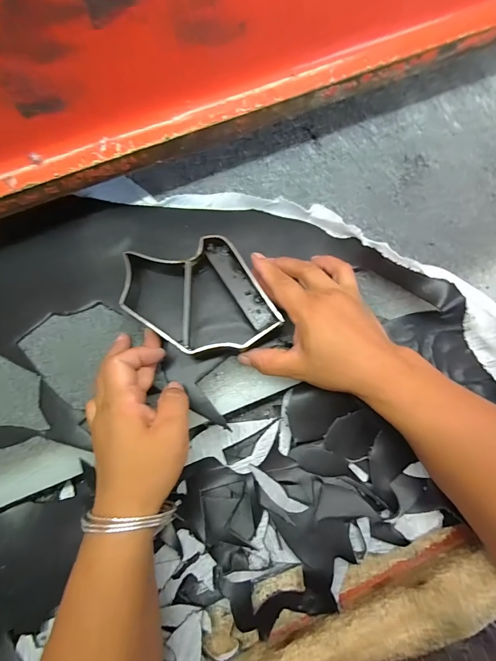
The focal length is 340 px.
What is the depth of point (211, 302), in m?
0.30
